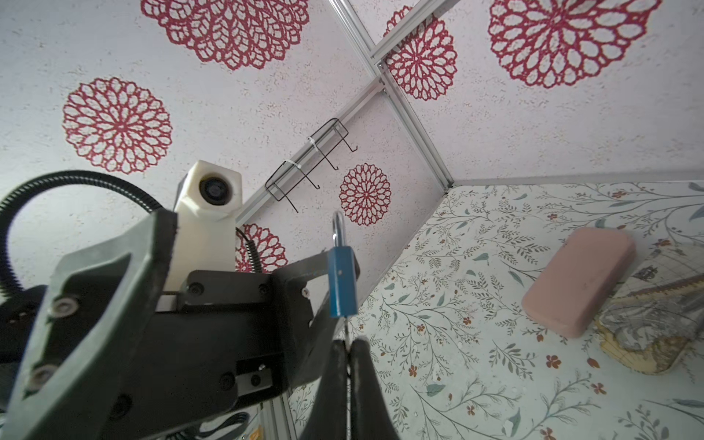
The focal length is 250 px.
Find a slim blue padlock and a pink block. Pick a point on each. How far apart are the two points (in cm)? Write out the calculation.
Slim blue padlock: at (341, 255), depth ≈ 9.7 cm
Pink block: at (565, 297), depth ≈ 33.4 cm
Offset in the image plane ≈ 31.1 cm
Depth offset = 33.4 - 9.7 = 23.7 cm
Distance = √(offset in the image plane² + depth offset²) = √(31.1² + 23.7²) = 39.1 cm
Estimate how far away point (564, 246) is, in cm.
38.4
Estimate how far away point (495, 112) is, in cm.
55.6
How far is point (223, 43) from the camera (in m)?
0.546
